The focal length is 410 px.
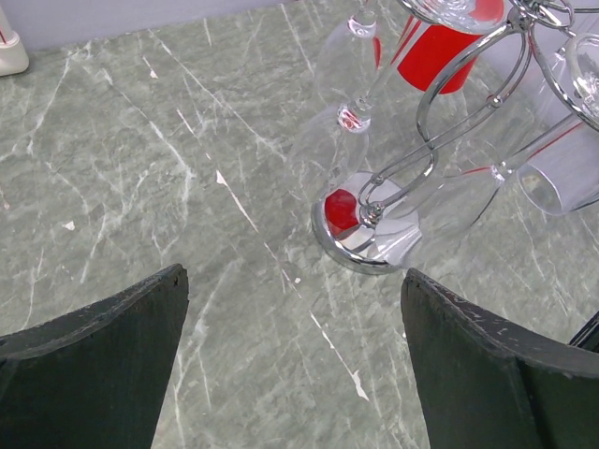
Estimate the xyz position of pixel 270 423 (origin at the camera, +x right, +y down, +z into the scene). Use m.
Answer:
(-0.028, 0.197, 0.399)

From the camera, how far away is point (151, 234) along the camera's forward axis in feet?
1.521

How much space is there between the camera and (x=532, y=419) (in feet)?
0.199

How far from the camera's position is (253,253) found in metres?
0.481

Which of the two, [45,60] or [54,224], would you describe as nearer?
[54,224]

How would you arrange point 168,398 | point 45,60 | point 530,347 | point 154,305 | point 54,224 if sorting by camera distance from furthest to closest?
point 45,60 → point 54,224 → point 168,398 → point 154,305 → point 530,347

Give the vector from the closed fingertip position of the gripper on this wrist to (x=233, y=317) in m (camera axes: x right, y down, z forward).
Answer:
(-0.069, 0.083, 0.291)

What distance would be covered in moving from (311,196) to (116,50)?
354 mm

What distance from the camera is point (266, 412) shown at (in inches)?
15.86

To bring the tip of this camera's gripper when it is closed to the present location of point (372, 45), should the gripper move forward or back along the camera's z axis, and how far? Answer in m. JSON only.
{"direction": "forward", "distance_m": 0.206}

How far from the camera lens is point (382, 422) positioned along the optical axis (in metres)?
0.423

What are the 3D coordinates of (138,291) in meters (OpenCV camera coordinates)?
(-0.046, 0.019, 0.115)

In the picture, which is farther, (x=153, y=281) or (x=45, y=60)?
(x=45, y=60)

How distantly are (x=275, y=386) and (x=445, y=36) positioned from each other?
1.260 ft

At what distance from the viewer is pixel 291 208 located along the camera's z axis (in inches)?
20.61

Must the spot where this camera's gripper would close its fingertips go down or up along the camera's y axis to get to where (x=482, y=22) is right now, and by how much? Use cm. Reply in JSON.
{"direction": "up", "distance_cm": 18.8}

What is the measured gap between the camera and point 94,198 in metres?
0.469

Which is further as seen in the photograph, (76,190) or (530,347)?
(76,190)

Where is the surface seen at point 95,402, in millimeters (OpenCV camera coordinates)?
(-43, 38, 86)

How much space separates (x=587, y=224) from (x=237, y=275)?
56.8cm

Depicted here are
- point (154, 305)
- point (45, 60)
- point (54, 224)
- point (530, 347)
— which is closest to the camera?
point (530, 347)

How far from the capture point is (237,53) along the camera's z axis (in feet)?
2.085

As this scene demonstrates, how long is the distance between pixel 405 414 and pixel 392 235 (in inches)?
8.04

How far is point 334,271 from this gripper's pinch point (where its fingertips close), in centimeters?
34.9

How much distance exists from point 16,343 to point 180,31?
0.652m

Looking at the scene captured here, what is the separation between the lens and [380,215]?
19.30 inches

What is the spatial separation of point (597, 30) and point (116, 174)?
0.783 metres
